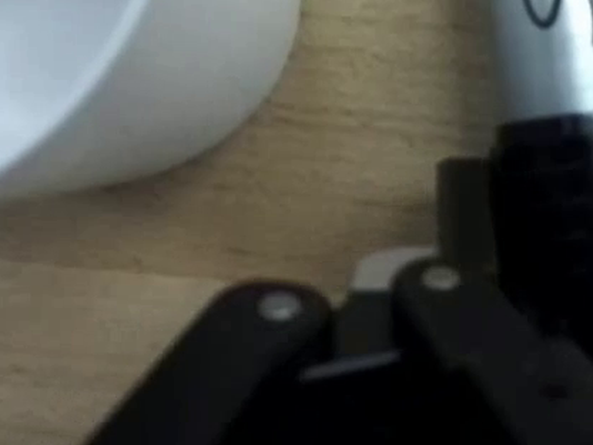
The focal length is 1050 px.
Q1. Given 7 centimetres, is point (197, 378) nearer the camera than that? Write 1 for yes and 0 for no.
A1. 0

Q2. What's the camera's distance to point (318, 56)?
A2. 18 centimetres

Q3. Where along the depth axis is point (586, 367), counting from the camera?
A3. 10 centimetres

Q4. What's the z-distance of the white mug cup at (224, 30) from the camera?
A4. 13 centimetres

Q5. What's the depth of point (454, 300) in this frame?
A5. 12 centimetres

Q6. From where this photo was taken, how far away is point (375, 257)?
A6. 18 centimetres

